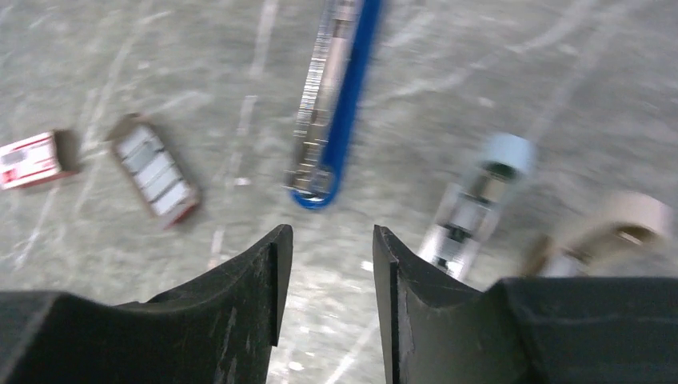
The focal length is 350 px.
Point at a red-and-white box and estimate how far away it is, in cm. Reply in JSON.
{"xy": [33, 164], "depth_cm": 28.9}
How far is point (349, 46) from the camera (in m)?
0.213
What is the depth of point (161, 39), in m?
0.273
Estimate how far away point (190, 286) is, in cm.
8.3
